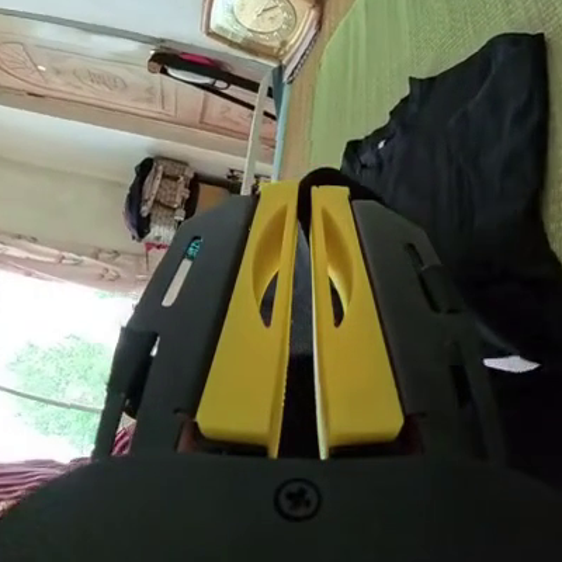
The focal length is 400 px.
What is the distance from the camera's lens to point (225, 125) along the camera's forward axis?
2.40 metres

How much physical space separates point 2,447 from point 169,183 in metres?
3.19

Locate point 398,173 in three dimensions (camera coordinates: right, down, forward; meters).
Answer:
(0.185, -0.164, 0.587)

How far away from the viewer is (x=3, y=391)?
3.35 metres

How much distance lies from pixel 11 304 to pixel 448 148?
13.410 feet

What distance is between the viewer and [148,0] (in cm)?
128.7

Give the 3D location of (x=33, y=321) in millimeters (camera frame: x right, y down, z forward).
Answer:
(-2350, 470, 3416)

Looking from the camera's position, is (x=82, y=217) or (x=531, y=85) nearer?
(x=531, y=85)

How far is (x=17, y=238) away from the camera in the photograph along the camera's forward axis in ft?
10.33

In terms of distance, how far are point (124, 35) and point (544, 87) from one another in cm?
182.8

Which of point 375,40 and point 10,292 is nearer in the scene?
point 375,40

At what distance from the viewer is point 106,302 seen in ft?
11.57

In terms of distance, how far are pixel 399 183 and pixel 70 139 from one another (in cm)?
292.7

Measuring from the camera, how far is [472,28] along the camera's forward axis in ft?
1.41

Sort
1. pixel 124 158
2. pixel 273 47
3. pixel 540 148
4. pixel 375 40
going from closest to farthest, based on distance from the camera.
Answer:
1. pixel 540 148
2. pixel 375 40
3. pixel 273 47
4. pixel 124 158

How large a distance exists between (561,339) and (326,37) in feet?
3.84

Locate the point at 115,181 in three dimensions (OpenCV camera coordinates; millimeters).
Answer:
(-1534, -856, 3400)

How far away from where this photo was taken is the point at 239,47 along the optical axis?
144.1cm

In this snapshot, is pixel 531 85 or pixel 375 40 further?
pixel 375 40

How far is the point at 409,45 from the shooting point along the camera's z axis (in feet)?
1.98

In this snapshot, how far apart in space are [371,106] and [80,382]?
12.155ft

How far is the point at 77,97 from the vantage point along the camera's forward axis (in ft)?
7.34

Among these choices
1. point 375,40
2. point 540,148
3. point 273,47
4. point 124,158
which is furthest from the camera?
point 124,158
